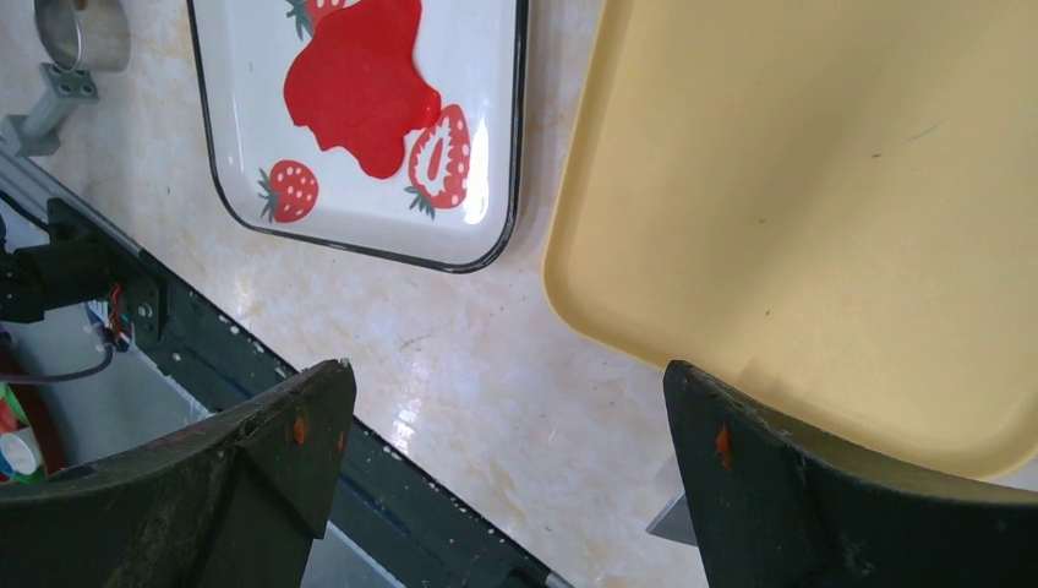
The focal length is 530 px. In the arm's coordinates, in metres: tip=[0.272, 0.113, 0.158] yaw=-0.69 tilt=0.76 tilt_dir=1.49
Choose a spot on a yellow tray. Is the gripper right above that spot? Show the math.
Yellow tray: at (795, 238)
Spot straight below the gripper: (643, 271)
Gap right in the image: about 0.068 m
Gap up in the image: about 0.023 m
Image right, in the arm's axes = (cos(yaw), sin(yaw)) = (cos(-0.69), sin(-0.69)) = (0.771, -0.637)
Image up, in the arm's axes = (-sin(yaw), cos(yaw)) = (0.637, 0.771)
Move = gap right * image right + gap up * image up = 0.068 * (0.771, -0.637) + 0.023 * (0.637, 0.771) = (0.067, -0.026) m
New position = tip + move = (0.272, 0.113) + (0.067, -0.026) = (0.339, 0.087) m
Distance to move = sqrt(0.067^2 + (-0.026)^2) = 0.072 m
Lined up (within 0.02 m)? 0.072 >= 0.02, so no
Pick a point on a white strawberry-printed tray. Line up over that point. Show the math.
White strawberry-printed tray: at (361, 91)
Spot straight below the gripper: (643, 271)
Gap right in the image: about -0.181 m
Gap up in the image: about 0.095 m
Image right, in the arm's axes = (cos(yaw), sin(yaw)) = (cos(-0.69), sin(-0.69)) = (0.771, -0.637)
Image up, in the arm's axes = (-sin(yaw), cos(yaw)) = (0.637, 0.771)
Move = gap right * image right + gap up * image up = -0.181 * (0.771, -0.637) + 0.095 * (0.637, 0.771) = (-0.079, 0.189) m
New position = tip + move = (0.272, 0.113) + (-0.079, 0.189) = (0.193, 0.302) m
Distance to move = sqrt((-0.079)^2 + 0.189^2) = 0.205 m
Already lined up (within 0.02 m)? 0.205 >= 0.02, so no
